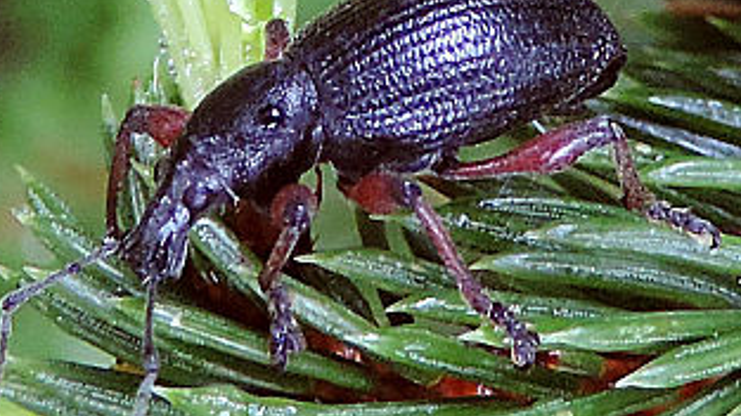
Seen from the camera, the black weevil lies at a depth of 4.0 cm.
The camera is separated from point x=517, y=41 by 3.8 cm.
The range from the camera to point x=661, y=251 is 2.9 cm.
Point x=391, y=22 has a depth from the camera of 3.9 cm.
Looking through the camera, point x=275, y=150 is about 4.0 cm away.
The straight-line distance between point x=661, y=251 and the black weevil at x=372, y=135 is 1.2 cm.
